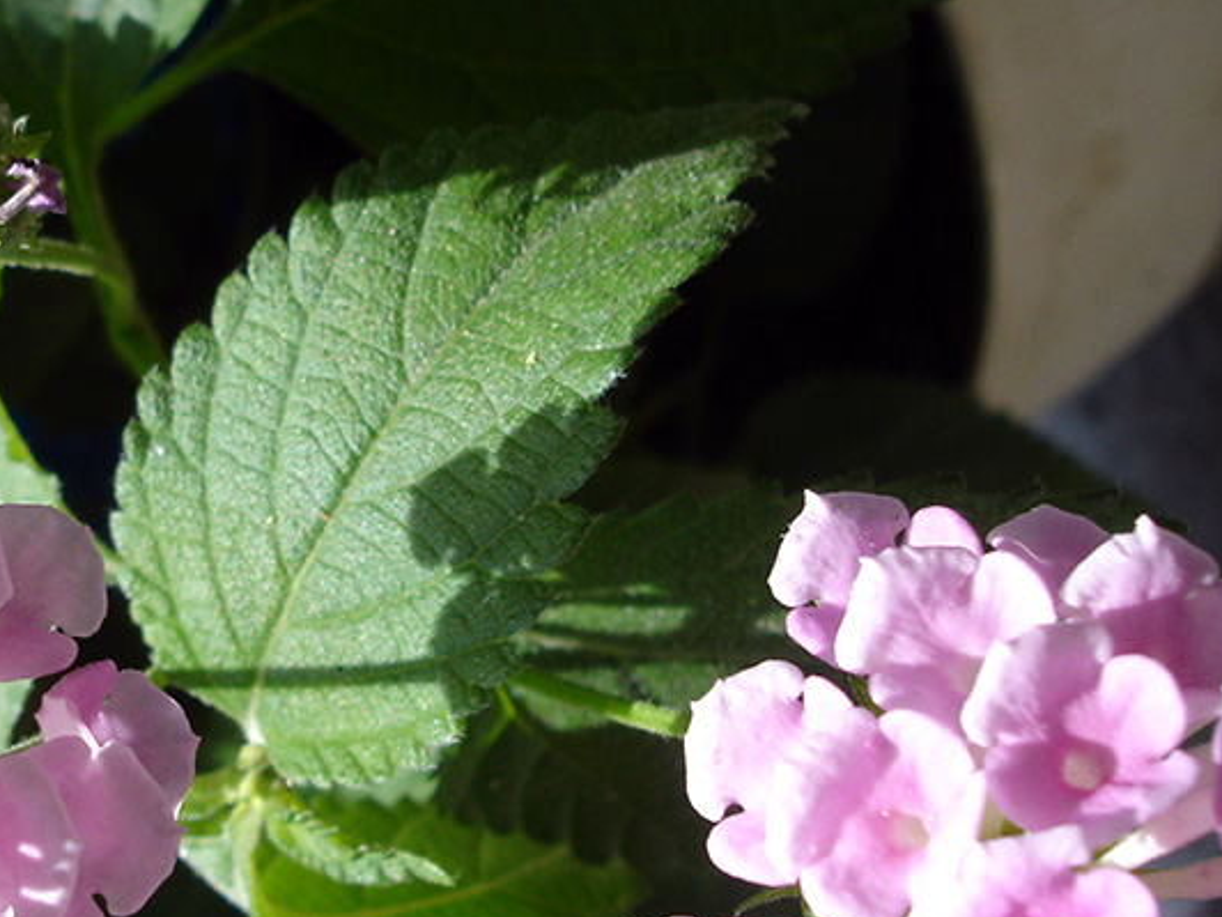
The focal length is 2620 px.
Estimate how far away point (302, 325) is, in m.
0.13
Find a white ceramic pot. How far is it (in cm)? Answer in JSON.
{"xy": [1145, 58], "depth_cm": 18.7}
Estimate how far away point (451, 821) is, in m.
0.15
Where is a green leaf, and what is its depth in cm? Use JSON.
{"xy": [405, 426], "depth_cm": 12.8}
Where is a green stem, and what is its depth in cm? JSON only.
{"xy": [602, 702], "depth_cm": 13.8}
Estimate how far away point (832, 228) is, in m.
0.19
